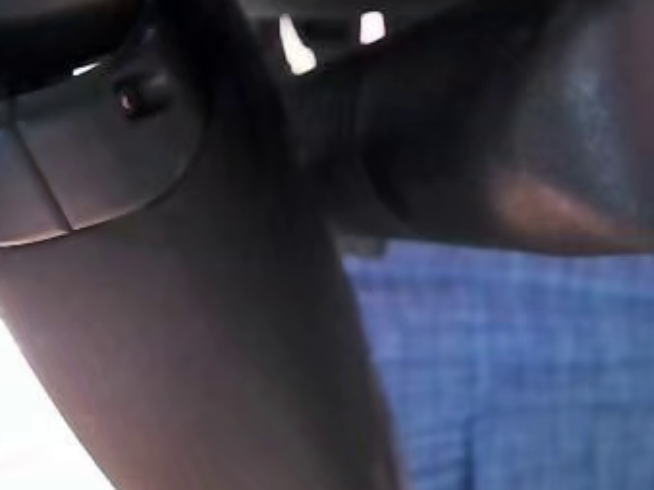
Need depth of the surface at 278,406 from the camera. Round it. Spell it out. seven centimetres
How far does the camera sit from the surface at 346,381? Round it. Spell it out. seven centimetres
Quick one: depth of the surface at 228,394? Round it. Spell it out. seven centimetres
